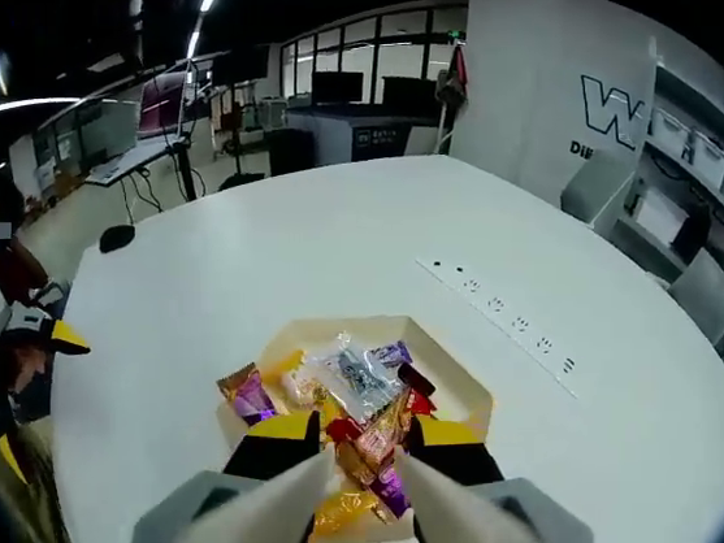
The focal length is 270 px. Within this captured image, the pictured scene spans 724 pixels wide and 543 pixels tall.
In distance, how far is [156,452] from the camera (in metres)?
0.149

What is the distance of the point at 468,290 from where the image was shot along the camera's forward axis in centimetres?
34.4

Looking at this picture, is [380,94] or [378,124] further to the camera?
[380,94]

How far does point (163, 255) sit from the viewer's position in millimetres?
371

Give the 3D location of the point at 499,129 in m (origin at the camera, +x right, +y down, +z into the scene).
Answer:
(1.149, -1.216, 1.873)

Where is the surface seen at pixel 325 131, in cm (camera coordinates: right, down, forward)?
(-31.2, -122.5, 216.0)

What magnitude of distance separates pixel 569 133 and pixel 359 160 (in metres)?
1.792

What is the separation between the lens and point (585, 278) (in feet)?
1.296

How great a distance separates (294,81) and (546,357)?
19.628 feet

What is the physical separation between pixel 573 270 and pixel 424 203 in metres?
0.337

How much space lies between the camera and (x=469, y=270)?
14.90 inches

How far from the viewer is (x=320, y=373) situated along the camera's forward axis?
8.40 inches

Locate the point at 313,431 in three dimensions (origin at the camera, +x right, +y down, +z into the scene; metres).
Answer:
(-0.016, 0.054, 0.081)

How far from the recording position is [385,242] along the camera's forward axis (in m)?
0.421

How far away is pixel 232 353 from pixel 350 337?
0.123 metres

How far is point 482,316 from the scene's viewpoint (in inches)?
12.12

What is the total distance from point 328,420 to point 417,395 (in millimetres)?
72

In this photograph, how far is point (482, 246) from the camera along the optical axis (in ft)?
1.432

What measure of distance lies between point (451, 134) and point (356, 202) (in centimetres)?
226.2

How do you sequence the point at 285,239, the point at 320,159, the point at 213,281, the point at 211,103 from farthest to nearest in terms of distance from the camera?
the point at 211,103 > the point at 320,159 > the point at 285,239 > the point at 213,281

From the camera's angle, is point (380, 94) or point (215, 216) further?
point (380, 94)

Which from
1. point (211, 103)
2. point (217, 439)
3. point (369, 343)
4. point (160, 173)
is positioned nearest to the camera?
point (217, 439)
